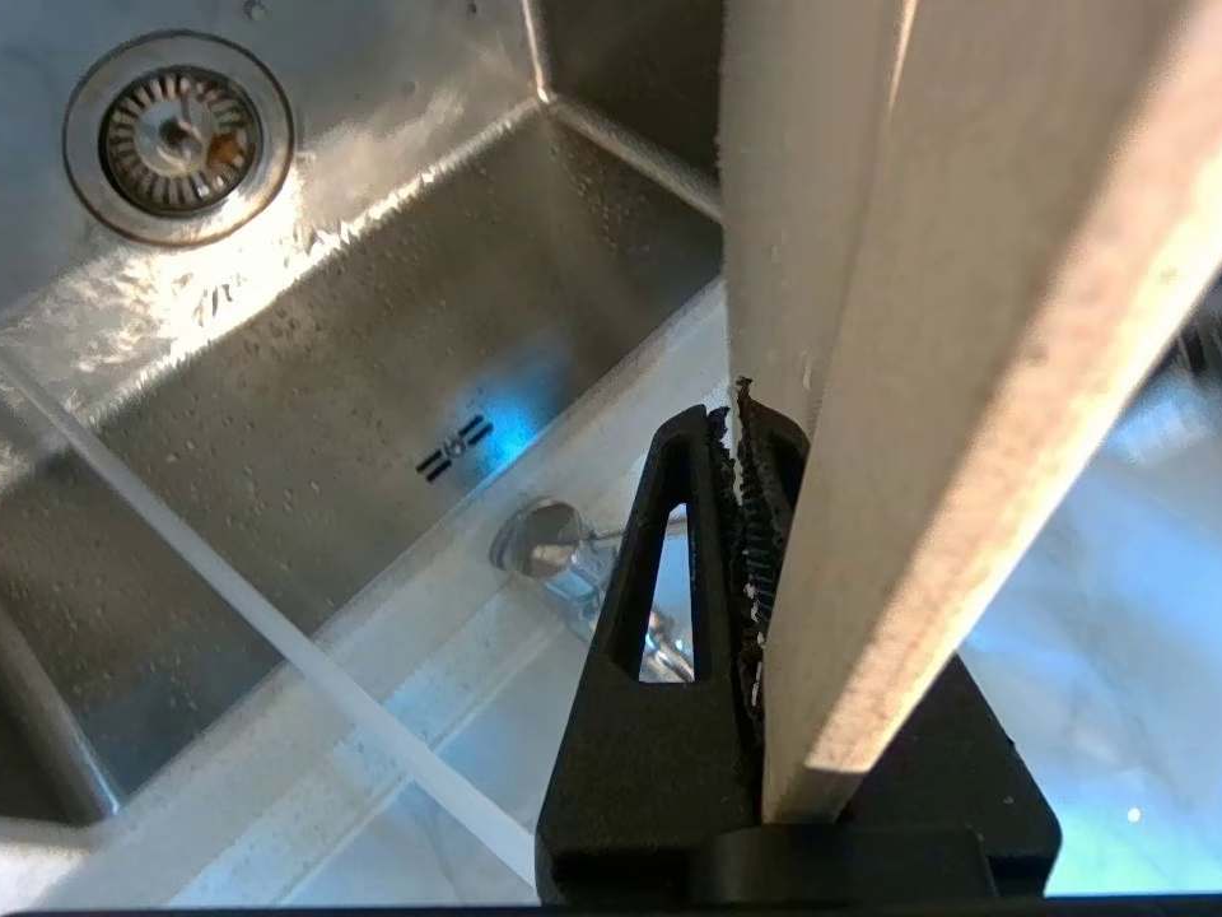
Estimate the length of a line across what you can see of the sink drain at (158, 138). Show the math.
Actual size ≈ 11.4 cm
Edges: (64, 138), (292, 138)
Size in pixels = 292 - 64 = 228 px
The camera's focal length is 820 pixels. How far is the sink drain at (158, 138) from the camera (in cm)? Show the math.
Distance from the camera = focal length × actual size / size in pixels = 820 × 11.4 / 228 = 41.0 cm
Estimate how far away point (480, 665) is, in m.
0.508
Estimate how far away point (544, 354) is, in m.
0.513
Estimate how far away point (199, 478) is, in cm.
47.4
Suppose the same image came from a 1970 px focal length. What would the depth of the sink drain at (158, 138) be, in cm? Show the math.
Distance from the camera = focal length × actual size / size in pixels = 1970 × 11.4 / 228 = 98.5 cm
